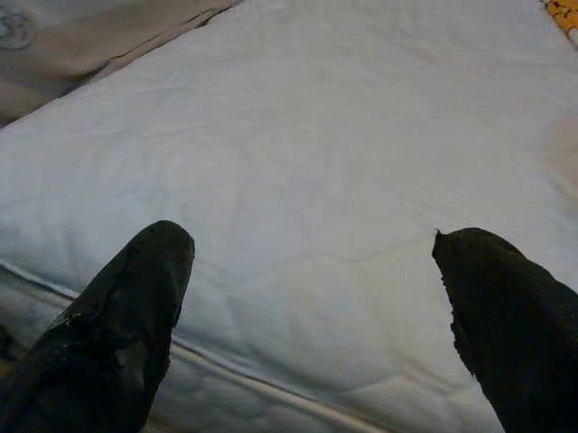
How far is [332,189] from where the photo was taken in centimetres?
39.8

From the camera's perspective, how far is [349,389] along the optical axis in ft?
1.001

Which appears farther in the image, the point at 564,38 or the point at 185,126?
the point at 564,38

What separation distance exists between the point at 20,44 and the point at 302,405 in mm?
552

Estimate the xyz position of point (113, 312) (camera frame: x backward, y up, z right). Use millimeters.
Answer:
(-64, -18, -30)

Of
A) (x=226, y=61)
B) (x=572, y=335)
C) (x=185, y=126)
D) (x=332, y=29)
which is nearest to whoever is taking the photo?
(x=572, y=335)

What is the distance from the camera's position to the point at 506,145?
0.484 m

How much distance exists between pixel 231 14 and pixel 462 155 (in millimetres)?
638

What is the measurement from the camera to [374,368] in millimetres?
294

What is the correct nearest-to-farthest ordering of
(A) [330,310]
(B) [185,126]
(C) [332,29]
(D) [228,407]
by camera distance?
1. (A) [330,310]
2. (D) [228,407]
3. (B) [185,126]
4. (C) [332,29]

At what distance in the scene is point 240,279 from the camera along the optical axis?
32.5 cm

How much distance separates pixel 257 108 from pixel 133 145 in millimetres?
176

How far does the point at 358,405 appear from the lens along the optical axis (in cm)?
31.3

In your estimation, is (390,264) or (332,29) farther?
(332,29)

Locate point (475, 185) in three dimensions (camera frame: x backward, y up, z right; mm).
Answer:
(-418, 32, 219)

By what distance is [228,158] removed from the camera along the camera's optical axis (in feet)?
1.397

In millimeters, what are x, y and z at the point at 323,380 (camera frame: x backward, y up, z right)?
(-310, -142, 33)

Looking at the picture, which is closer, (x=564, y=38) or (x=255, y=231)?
(x=255, y=231)

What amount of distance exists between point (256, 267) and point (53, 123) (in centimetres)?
34.4

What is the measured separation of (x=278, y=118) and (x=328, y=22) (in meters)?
0.462

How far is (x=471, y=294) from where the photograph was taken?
84mm

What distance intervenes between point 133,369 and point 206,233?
0.290m

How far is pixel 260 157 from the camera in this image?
43.1cm
